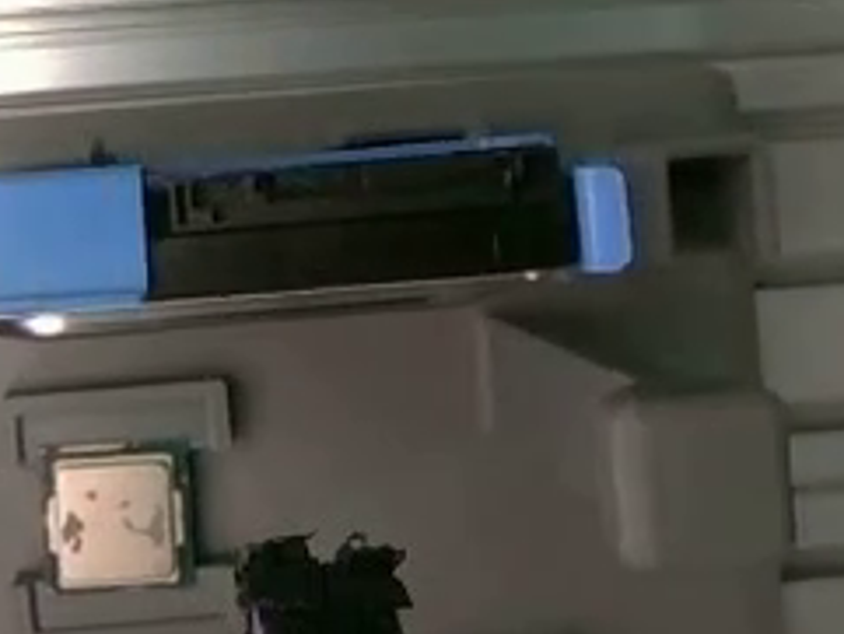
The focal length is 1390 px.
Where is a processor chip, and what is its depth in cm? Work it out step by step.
Location: (117, 499)
Endpoints: (50, 521), (183, 521)
Size in pixels = 183 - 50 = 133 px
Actual size ≈ 3.3 cm
Distance from the camera = focal length · actual size / size in pixels = 1390 · 3.3 / 133 = 34.5 cm
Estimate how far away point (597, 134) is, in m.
0.369
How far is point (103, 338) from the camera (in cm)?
36.0
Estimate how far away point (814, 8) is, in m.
0.376
